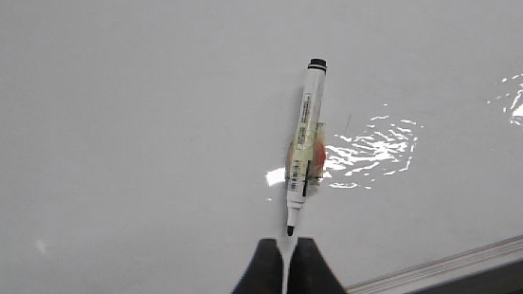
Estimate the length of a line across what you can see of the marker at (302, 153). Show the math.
Real size ≈ 13.7 cm
Edge pixels: (290, 235), (316, 59)
Size in pixels = √((316 - 290)² + (235 - 59)²) = 178 px
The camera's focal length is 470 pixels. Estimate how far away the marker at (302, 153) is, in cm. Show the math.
Depth = focal length × real size / size in pixels = 470 × 13.7 / 178 = 36.2 cm
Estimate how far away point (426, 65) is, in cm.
39.9
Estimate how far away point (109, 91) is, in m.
0.37
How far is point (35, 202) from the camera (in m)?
0.35
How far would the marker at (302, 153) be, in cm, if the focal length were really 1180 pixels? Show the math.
Depth = focal length × real size / size in pixels = 1180 × 13.7 / 178 = 90.8 cm
